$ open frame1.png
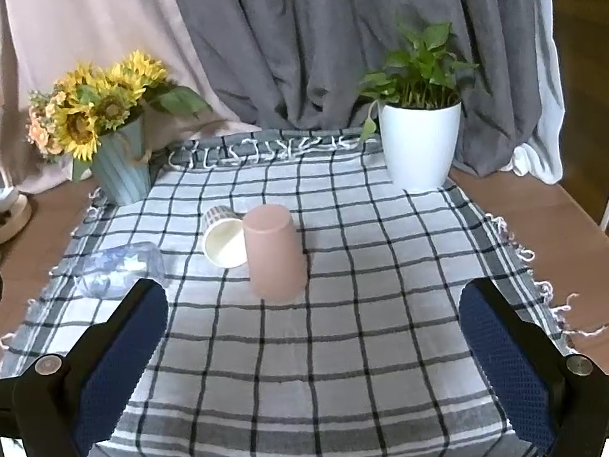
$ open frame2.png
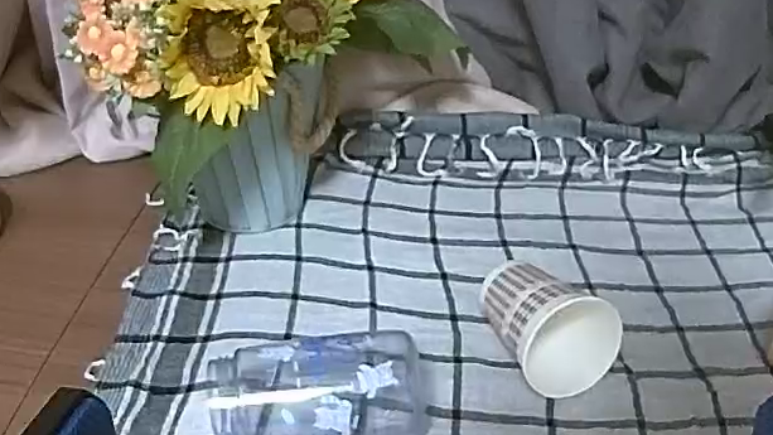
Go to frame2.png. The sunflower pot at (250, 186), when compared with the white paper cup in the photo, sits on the left.
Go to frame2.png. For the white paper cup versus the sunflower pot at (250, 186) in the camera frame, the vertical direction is down.
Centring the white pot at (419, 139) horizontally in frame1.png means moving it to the left.
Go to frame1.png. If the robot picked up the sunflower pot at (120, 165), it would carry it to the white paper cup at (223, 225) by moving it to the right in the frame.
